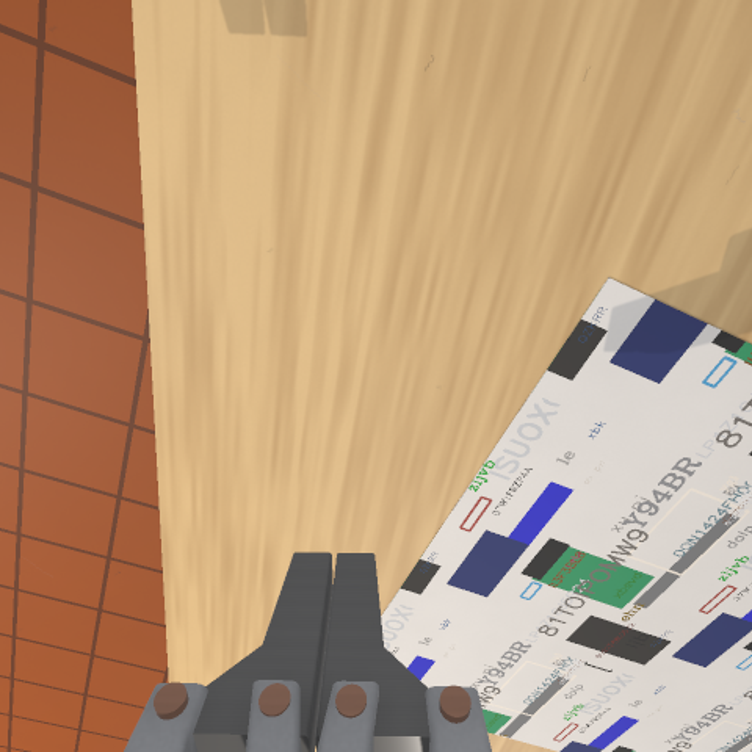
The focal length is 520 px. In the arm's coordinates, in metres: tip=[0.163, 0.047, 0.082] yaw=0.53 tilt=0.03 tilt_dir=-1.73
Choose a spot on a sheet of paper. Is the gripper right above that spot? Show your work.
Sheet of paper: pixel (666, 552)
Spot straight below the gripper: (357, 409)
Error right in the picture: about 0.111 m
Error up in the picture: about -0.058 m
Picture right, in the arm's axes = (cos(yaw), sin(yaw)) = (cos(0.53), sin(0.53)) = (0.863, 0.506)
Picture up, in the arm's axes = (-sin(yaw), cos(yaw)) = (-0.506, 0.863)
Move = error right * picture right + error up * picture up = 0.111 * (0.863, 0.506) + (-0.058) * (-0.506, 0.863) = (0.125, 0.006) m
Target = tip + move = (0.163, 0.047) + (0.125, 0.006) = (0.288, 0.053) m
Distance to move = sqrt(0.125^2 + 0.006^2) = 0.125 m
Lined up (within 0.02 m)? 0.125 >= 0.02, so no
